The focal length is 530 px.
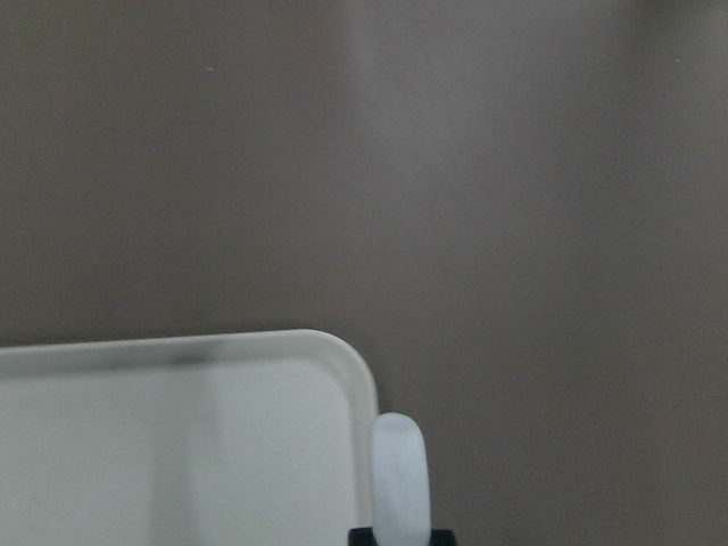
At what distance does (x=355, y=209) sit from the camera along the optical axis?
29.2 centimetres

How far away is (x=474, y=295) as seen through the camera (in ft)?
0.965

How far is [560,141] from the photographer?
1.140 ft

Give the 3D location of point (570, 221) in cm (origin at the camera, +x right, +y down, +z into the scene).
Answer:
(12.8, -3.4, 32.9)

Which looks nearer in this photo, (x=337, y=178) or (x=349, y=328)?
(x=349, y=328)

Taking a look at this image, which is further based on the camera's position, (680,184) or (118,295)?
(680,184)

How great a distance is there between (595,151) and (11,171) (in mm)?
339

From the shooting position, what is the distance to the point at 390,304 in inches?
10.99

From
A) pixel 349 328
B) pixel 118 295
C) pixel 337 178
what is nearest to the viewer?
pixel 118 295

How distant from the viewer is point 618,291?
1.054ft

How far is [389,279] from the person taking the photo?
284 millimetres

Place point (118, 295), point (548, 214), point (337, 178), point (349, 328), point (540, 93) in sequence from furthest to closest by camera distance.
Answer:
point (540, 93)
point (548, 214)
point (337, 178)
point (349, 328)
point (118, 295)

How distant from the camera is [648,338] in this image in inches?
12.45

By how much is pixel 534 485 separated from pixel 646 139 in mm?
252

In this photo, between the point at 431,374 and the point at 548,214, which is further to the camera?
the point at 548,214

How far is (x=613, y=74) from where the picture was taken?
1.253 ft

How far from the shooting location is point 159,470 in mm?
225

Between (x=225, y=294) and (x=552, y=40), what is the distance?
0.293m

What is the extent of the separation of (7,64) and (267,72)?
0.431 ft

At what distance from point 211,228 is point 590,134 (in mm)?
257

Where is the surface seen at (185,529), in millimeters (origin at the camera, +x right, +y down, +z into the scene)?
(-75, 106, 221)

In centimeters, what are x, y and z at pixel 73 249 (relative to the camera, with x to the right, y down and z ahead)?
(-13.5, -1.2, 24.6)

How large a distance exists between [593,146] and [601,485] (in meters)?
0.213
